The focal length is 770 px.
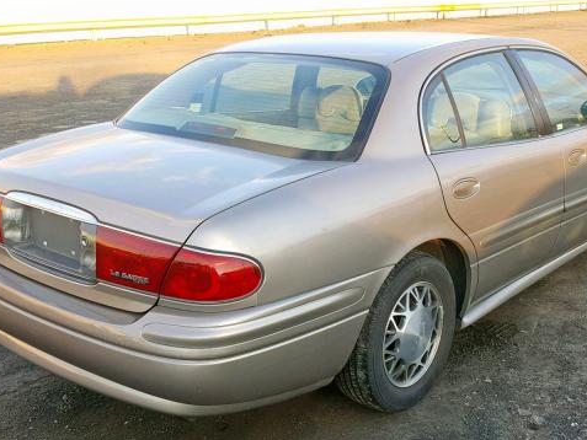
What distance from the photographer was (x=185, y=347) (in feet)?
8.12

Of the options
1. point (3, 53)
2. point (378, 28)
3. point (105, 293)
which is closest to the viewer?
point (105, 293)

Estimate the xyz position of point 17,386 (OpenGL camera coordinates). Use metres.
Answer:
(-1.21, -0.73, -3.47)

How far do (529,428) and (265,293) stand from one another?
4.39ft

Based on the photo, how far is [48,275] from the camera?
2.82 meters

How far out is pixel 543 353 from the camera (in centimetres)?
375

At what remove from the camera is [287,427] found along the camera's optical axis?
3148mm

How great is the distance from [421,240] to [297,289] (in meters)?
0.68

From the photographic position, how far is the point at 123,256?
2570 millimetres

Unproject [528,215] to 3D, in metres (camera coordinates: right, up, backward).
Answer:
(1.14, 0.02, -3.71)

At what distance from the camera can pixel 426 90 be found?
11.0ft

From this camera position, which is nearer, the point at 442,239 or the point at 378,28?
the point at 442,239

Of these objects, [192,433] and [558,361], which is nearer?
[192,433]

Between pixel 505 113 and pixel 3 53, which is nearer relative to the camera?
pixel 505 113

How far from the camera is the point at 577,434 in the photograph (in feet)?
10.0

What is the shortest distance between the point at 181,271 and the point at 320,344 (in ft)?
1.95

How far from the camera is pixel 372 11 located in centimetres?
3292

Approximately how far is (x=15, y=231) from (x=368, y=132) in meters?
1.41

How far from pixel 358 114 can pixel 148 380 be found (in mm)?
1392

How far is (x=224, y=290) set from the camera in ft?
8.13

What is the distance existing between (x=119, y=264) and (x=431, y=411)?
1491 mm

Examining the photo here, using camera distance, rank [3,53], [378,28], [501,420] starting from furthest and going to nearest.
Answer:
1. [378,28]
2. [3,53]
3. [501,420]

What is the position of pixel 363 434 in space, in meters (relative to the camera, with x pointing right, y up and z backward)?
(0.28, -0.85, -3.09)
